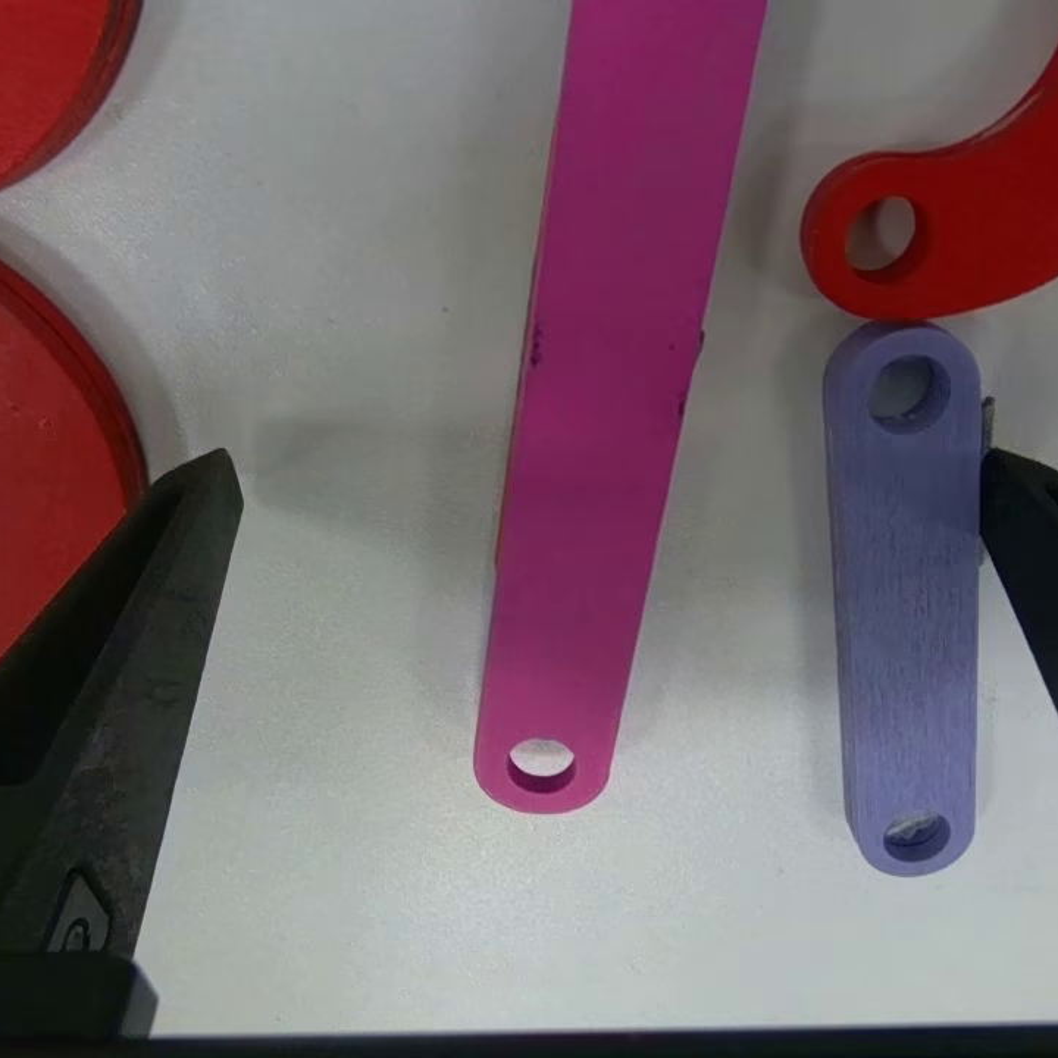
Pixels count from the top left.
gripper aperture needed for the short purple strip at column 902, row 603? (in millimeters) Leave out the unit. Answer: 19
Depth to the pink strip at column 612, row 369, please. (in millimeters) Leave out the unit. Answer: 113
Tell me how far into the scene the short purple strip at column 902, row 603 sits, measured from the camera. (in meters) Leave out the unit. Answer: 0.129
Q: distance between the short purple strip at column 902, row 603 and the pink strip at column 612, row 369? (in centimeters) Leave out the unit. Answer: 5.3
